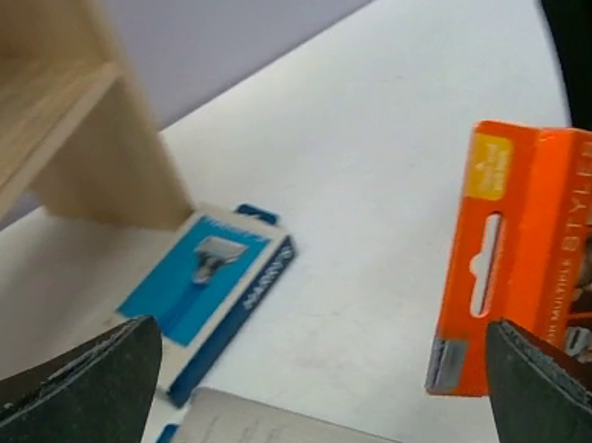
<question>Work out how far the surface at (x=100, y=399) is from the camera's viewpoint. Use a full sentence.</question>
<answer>Relative to the camera, the surface at (x=100, y=399) sits at a depth of 11.4 cm.</answer>
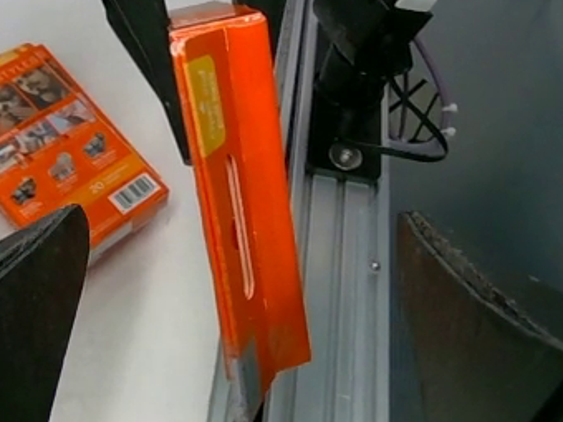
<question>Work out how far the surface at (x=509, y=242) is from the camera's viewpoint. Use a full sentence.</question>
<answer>Relative to the camera, the surface at (x=509, y=242) sits at a depth of 59.0 cm.</answer>
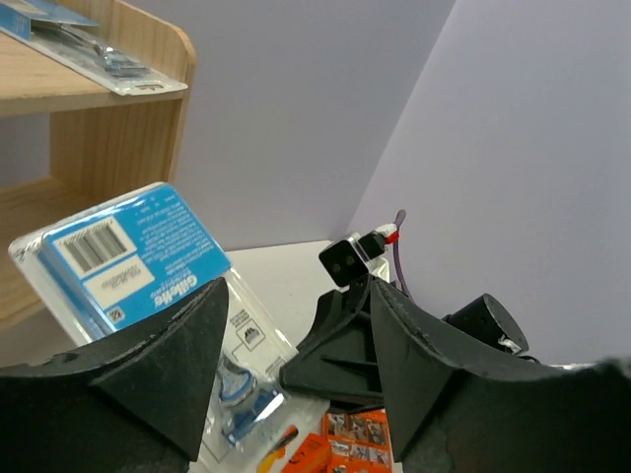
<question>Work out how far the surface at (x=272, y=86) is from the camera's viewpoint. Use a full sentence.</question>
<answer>Relative to the camera, the surface at (x=272, y=86) sits at a depth of 73.0 cm.</answer>
